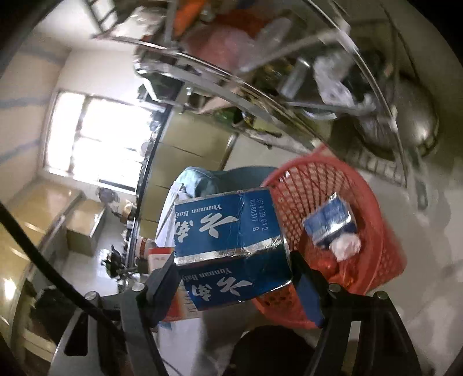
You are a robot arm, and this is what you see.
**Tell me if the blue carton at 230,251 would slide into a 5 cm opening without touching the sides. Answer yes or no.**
No.

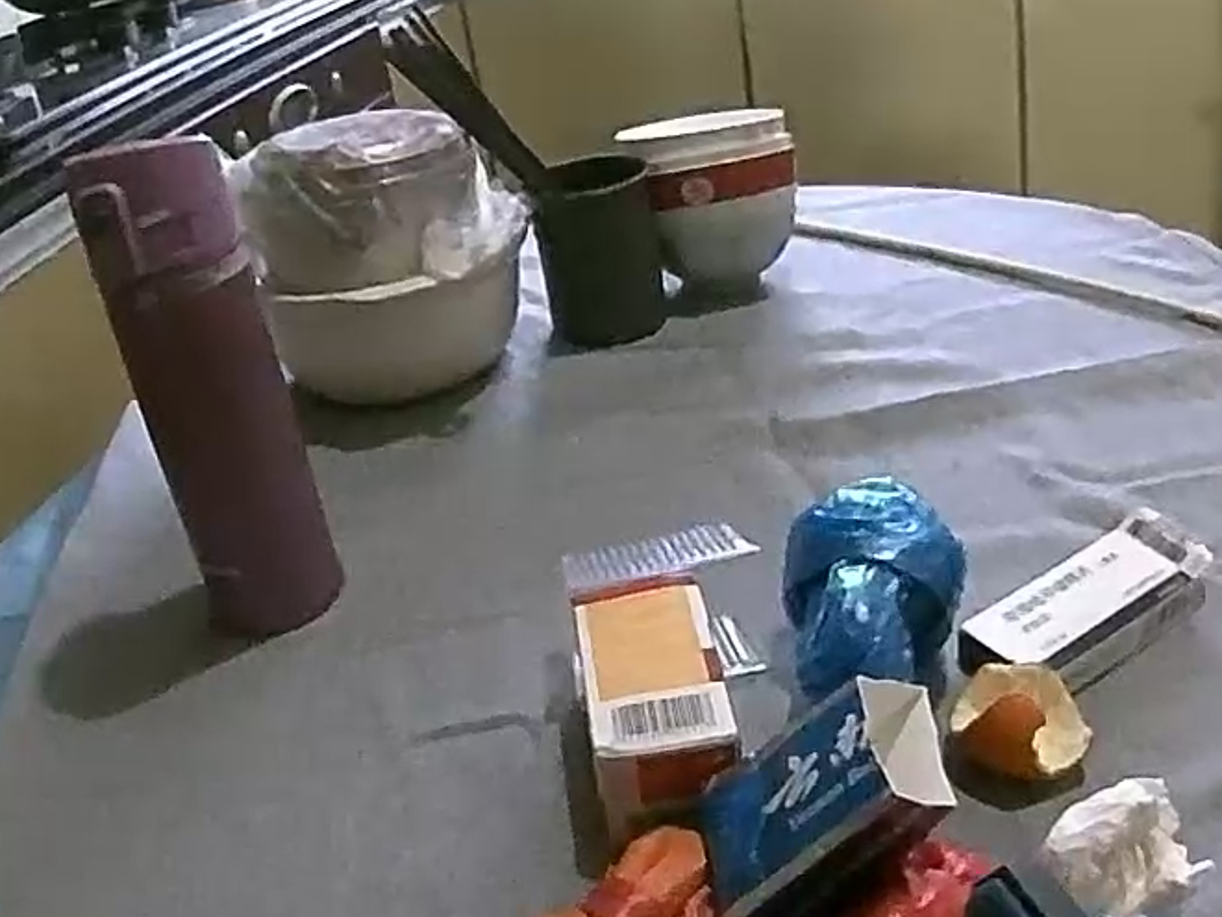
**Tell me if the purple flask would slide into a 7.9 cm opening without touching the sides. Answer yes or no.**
Yes.

